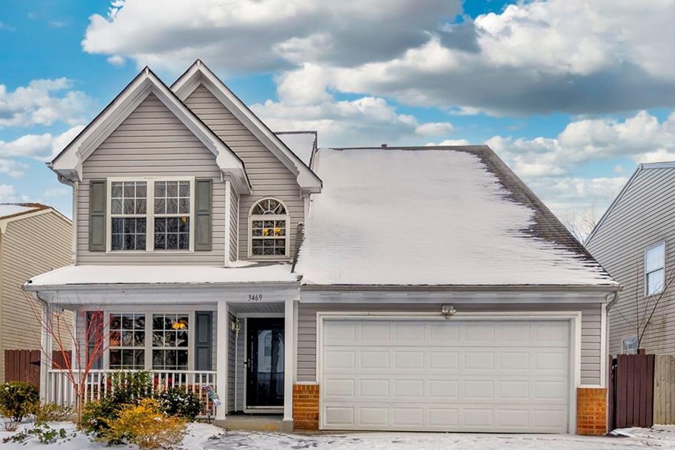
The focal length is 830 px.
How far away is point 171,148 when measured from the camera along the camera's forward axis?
17420 mm

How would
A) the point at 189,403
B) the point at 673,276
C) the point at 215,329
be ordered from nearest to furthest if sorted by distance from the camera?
the point at 189,403, the point at 215,329, the point at 673,276

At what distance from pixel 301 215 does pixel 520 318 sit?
5.33 metres

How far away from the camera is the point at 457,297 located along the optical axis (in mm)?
16469

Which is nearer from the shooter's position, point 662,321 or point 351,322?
point 351,322

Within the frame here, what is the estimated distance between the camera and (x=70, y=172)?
17.3m

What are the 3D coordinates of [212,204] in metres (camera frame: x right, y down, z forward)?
(-2.62, -0.44, 17.24)

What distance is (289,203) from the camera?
737 inches

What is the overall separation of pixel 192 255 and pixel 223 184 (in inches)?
64.2

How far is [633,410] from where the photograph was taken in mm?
17168

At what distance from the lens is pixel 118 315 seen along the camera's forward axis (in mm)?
17961

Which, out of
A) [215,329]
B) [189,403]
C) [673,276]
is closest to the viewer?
[189,403]

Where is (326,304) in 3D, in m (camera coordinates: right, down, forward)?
(-0.22, 1.59, 16.58)

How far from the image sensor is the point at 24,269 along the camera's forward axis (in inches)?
1024

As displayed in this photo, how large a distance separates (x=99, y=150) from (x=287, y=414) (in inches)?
270

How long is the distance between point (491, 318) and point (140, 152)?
8.08m

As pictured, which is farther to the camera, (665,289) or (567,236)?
(665,289)

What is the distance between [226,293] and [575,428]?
7362mm

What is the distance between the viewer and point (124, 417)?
1082 cm

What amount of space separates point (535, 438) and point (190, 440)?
6.42 m

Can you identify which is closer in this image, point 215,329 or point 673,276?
point 215,329

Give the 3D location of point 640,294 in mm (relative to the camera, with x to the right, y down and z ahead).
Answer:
(8735, 2006, 24040)

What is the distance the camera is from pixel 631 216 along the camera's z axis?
25101mm
